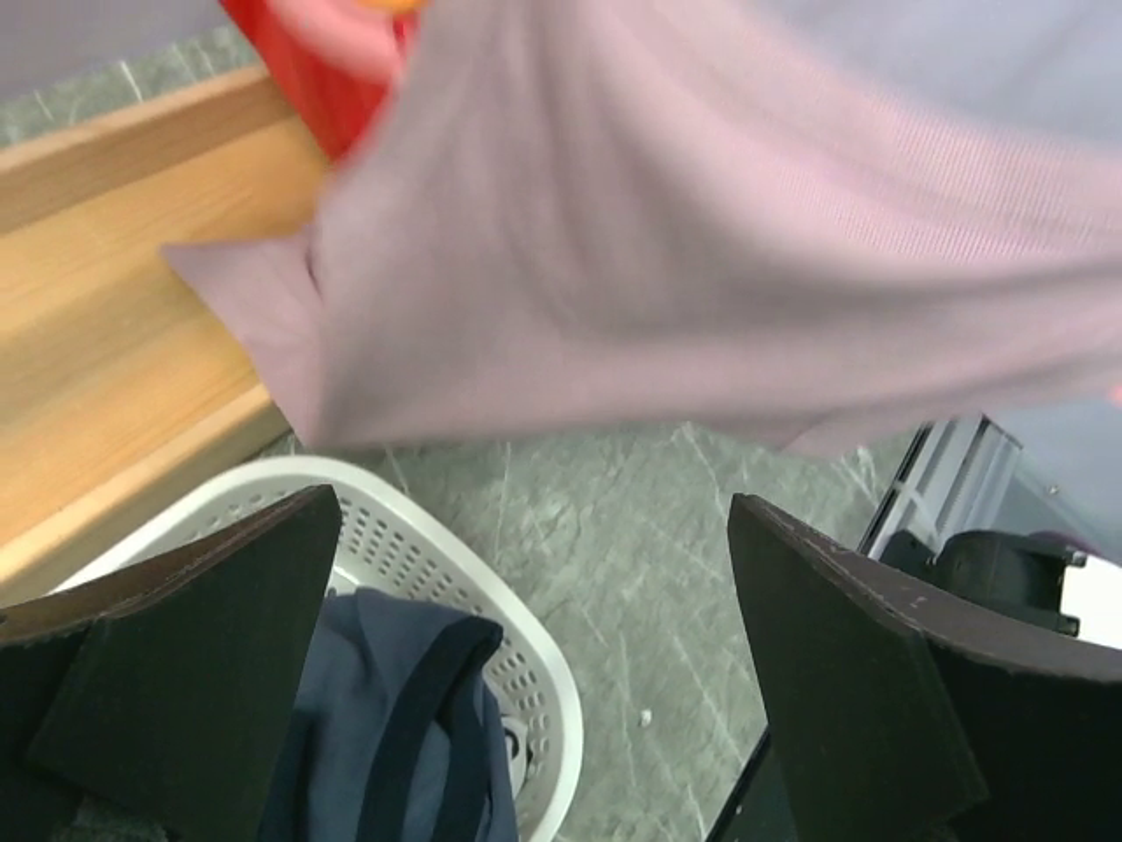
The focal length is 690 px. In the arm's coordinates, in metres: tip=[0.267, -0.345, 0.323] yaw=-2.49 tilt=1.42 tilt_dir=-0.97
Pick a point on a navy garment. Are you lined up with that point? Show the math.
Navy garment: pixel (395, 746)
Spot straight below the gripper: (415, 661)
Offset right in the image ≈ -0.005 m
Offset up in the image ≈ -0.034 m
Image right, in the arm's axes = (cos(yaw), sin(yaw)) = (cos(-2.49), sin(-2.49)) = (-0.795, -0.606)
Image up, in the arm's axes = (-sin(yaw), cos(yaw)) = (0.606, -0.795)
Move = offset right * image right + offset up * image up = -0.005 * (-0.795, -0.606) + (-0.034) * (0.606, -0.795) = (-0.017, 0.030) m
Goal = tip + move = (0.267, -0.345) + (-0.017, 0.030) = (0.250, -0.315) m
Length of the move = sqrt((-0.017)^2 + 0.030^2) = 0.034 m
Lined up (within 0.02 m)? 0.034 >= 0.02, so no
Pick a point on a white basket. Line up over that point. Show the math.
White basket: pixel (395, 551)
Spot straight below the gripper: (415, 661)
Offset right in the image ≈ -0.010 m
Offset up in the image ≈ 0.074 m
Image right, in the arm's axes = (cos(yaw), sin(yaw)) = (cos(-2.49), sin(-2.49)) = (-0.795, -0.606)
Image up, in the arm's axes = (-sin(yaw), cos(yaw)) = (0.606, -0.795)
Move = offset right * image right + offset up * image up = -0.010 * (-0.795, -0.606) + 0.074 * (0.606, -0.795) = (0.053, -0.053) m
Goal = tip + move = (0.267, -0.345) + (0.053, -0.053) = (0.320, -0.398) m
Length of the move = sqrt(0.053^2 + (-0.053)^2) = 0.075 m
Lined up already (within 0.02 m)? 0.075 >= 0.02, so no
